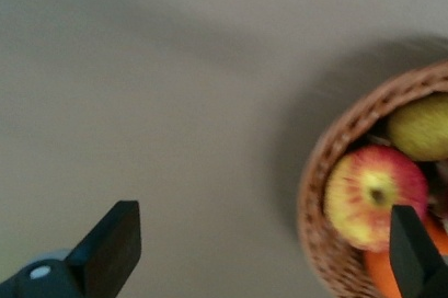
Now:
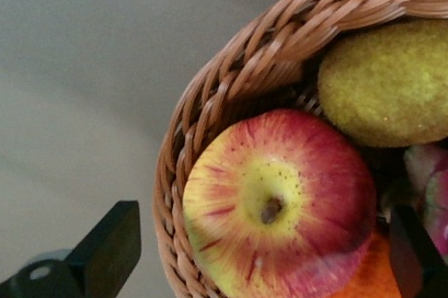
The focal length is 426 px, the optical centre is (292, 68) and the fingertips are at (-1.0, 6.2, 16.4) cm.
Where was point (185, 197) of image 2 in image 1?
[332, 195]
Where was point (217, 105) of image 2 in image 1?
[343, 147]
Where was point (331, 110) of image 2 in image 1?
[400, 143]
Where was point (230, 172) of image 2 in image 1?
[356, 179]
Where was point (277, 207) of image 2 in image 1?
[380, 195]
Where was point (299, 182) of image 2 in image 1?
[392, 182]
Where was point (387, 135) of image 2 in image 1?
[431, 154]
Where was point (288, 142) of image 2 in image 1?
[382, 163]
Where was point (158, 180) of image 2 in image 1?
[305, 190]
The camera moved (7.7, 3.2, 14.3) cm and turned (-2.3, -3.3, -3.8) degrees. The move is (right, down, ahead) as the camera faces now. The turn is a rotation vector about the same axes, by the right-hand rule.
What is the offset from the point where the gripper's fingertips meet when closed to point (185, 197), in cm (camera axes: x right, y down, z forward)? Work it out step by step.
In image 1: (332, 195)
Lens distortion: small
Without the rotation = (332, 195) rotated by (2.3, 3.3, 3.8) degrees = (348, 181)
Disparity in x = 348 − 185 = 163 px
Pixels from centre = 348 − 292 = 56 px
Depth = (focal length × move right − pixels from centre × move ahead) ÷ disparity = (426 × 7.7 − 56 × 14.3) ÷ 163 = (3280.2 − 800.8) ÷ 163 = 2479.4 ÷ 163 = 15.2 cm
Right of the camera = (x − centre x) × depth ÷ focal length = (185 − 292) × 15.2 ÷ 426 = -3.8 cm
Down from the camera = (y − centre y) × depth ÷ focal length = (197 − 68) × 15.2 ÷ 426 = 4.6 cm
Offset = (right, down, depth) − fingertips = (-3.8, 4.6, 15.2) − (-1.0, 6.2, 16.4) = (-2.8, -1.6, -1.2) cm
Between the fingers? maybe
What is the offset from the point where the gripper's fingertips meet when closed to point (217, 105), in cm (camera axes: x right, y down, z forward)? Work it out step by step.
In image 1: (343, 147)
Lens distortion: small
Without the rotation = (343, 147) rotated by (2.3, 3.3, 3.8) degrees = (363, 134)
Disparity in x = 363 − 217 = 146 px
Pixels from centre = 363 − 292 = 71 px
Depth = (focal length × move right − pixels from centre × move ahead) ÷ disparity = (426 × 7.7 − 71 × 14.3) ÷ 146 = (3280.2 − 1015.3) ÷ 146 = 2264.9 ÷ 146 = 15.5 cm
Right of the camera = (x − centre x) × depth ÷ focal length = (217 − 292) × 15.5 ÷ 426 = -2.7 cm
Down from the camera = (y − centre y) × depth ÷ focal length = (105 − 68) × 15.5 ÷ 426 = 1.3 cm
Offset = (right, down, depth) − fingertips = (-2.7, 1.3, 15.5) − (-1.0, 6.2, 16.4) = (-1.7, -4.9, -0.9) cm
Between the fingers? no
